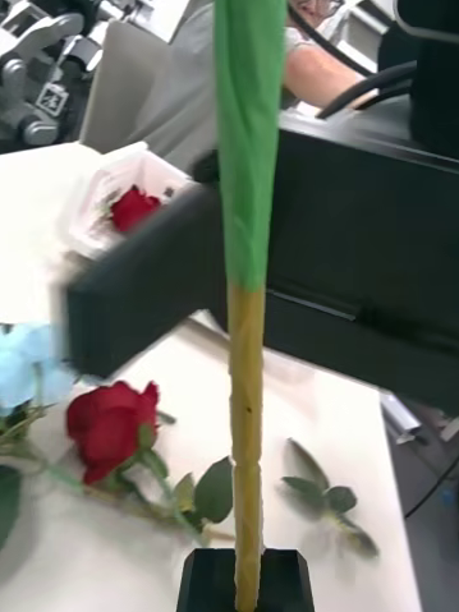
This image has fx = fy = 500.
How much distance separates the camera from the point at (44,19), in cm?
199
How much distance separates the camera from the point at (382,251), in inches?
5
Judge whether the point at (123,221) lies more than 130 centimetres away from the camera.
no
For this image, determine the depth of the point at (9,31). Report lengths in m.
1.95
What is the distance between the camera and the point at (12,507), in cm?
31
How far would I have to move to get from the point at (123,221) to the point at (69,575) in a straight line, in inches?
21
